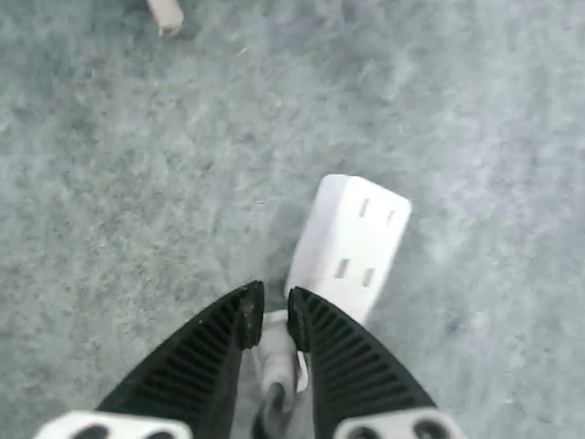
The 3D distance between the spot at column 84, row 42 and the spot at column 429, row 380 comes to 19.1 cm.
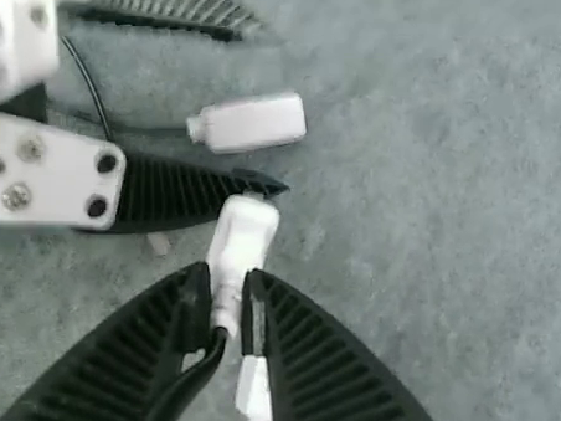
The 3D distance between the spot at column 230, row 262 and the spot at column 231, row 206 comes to 1.7 cm.
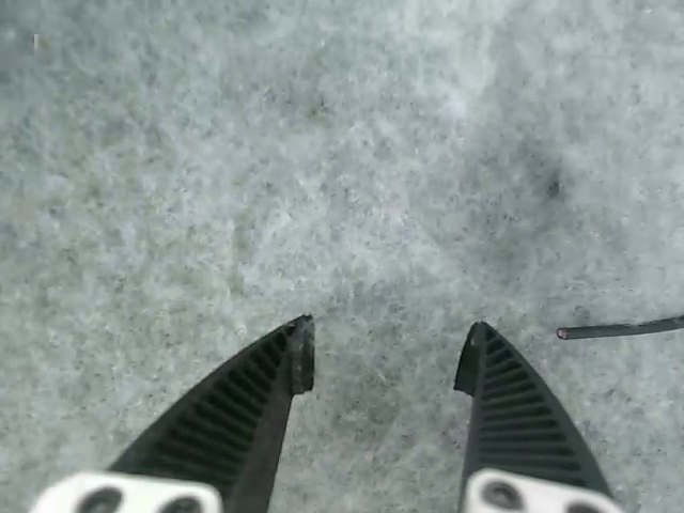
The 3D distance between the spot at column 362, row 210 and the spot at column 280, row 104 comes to 3.7 cm.
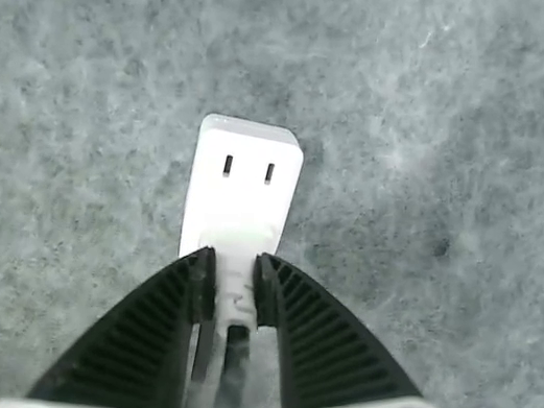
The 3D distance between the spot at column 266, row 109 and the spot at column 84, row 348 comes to 8.1 cm.
